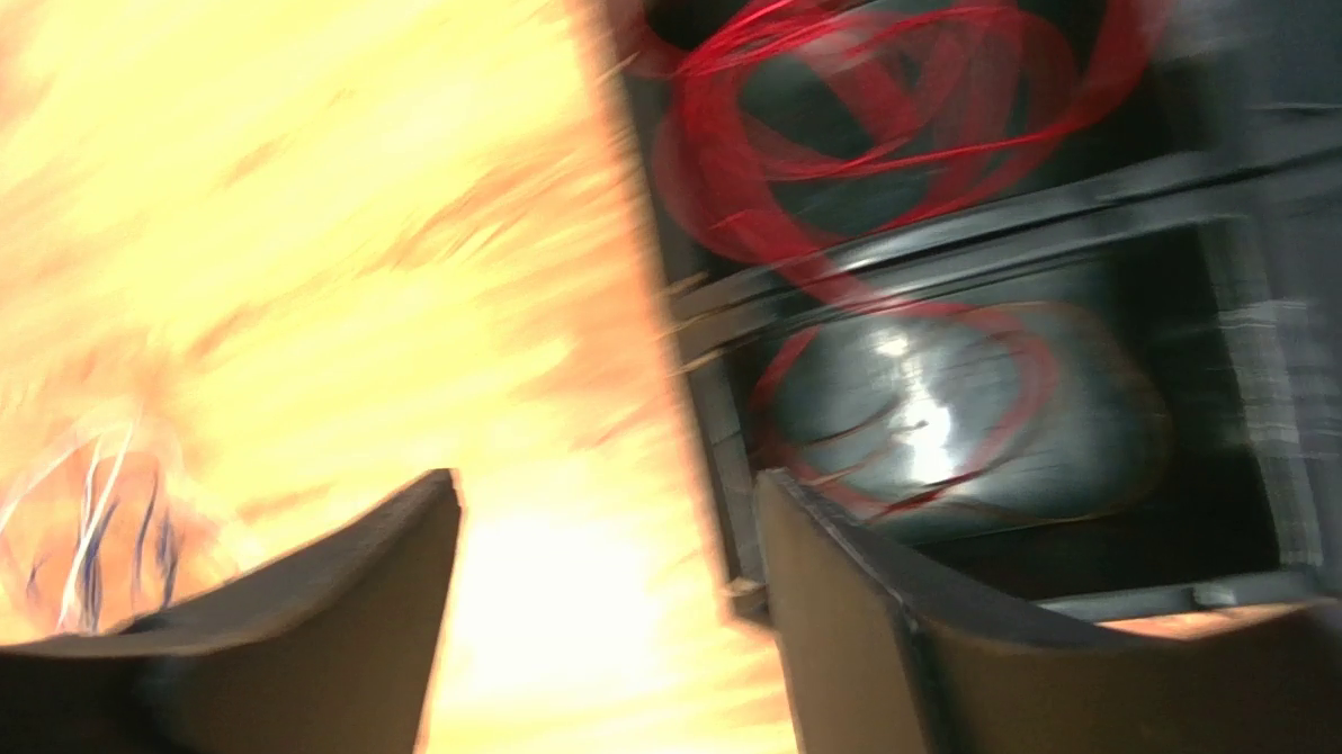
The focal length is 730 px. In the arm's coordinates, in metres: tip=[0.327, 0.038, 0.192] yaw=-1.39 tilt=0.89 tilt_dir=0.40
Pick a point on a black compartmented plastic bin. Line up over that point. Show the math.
Black compartmented plastic bin: at (1154, 511)
Going straight down, the gripper lands at: (707, 436)
Error right in the picture ≈ 0.163 m
Error up in the picture ≈ -0.030 m
Picture right, in the arm's axes = (cos(yaw), sin(yaw)) = (cos(-1.39), sin(-1.39)) = (0.180, -0.984)
Picture up, in the arm's axes = (-sin(yaw), cos(yaw)) = (0.984, 0.180)
Move = error right × picture right + error up × picture up = 0.163 × (0.180, -0.984) + (-0.030) × (0.984, 0.180) = (0.000, -0.166) m
Target = tip + move = (0.327, 0.038) + (0.000, -0.166) = (0.327, -0.128) m
Distance to move = √(0.000² + (-0.166)²) = 0.166 m
Lined up before the move (within 0.02 m)? 0.166 ≥ 0.02, so no
